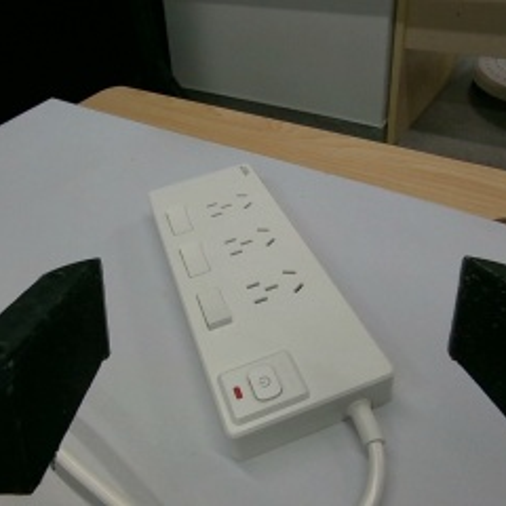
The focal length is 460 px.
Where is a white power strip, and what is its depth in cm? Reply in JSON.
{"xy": [292, 355], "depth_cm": 23.0}
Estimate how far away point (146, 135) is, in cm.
48.0
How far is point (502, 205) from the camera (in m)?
0.359
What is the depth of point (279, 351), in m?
0.233
